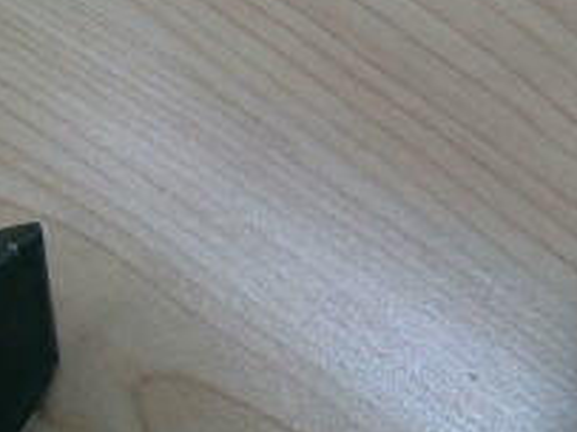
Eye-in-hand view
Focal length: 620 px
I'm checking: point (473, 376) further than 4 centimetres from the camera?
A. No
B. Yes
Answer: B.
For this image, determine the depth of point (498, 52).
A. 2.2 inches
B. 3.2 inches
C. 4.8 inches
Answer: C.
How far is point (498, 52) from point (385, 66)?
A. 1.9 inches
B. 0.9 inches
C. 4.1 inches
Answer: B.
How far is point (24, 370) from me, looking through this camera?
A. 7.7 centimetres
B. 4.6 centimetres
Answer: A.
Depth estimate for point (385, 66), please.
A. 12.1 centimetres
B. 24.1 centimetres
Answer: A.
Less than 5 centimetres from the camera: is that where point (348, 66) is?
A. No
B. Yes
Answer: A.
